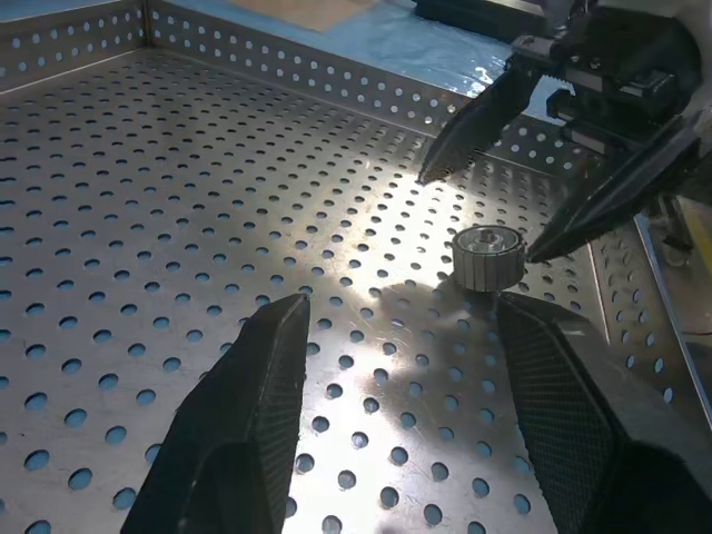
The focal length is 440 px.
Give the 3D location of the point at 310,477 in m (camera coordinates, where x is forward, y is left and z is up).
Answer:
(0.143, 0.015, -0.068)

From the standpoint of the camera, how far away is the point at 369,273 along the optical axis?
22.3 cm

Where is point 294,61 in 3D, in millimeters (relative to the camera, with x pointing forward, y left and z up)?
(361, 53, 177)

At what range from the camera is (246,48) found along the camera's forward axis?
1.196ft

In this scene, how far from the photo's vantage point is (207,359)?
0.17 metres

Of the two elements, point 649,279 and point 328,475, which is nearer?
point 328,475

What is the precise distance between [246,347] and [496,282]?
0.540 feet

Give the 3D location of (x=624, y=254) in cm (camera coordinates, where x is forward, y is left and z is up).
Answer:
(24.4, -15.2, 1.0)

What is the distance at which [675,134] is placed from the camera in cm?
16.3

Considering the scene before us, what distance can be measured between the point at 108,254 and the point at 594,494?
203 millimetres

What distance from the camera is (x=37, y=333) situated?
0.522 ft

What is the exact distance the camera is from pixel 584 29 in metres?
0.18

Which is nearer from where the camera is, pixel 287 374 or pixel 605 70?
pixel 287 374

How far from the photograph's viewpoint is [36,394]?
143 millimetres

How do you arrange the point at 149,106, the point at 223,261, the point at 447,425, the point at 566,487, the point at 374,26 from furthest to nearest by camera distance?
the point at 374,26
the point at 149,106
the point at 223,261
the point at 447,425
the point at 566,487

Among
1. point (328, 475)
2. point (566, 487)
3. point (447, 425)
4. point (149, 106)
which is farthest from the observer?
point (149, 106)

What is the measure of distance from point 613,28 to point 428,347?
15.3 cm

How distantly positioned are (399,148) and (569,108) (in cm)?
14.9

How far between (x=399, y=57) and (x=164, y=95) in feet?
0.97

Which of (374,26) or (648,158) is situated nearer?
(648,158)

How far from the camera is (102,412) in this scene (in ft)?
0.47

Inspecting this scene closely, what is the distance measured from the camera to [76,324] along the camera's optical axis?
167 millimetres

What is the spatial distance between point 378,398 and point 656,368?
0.12 m
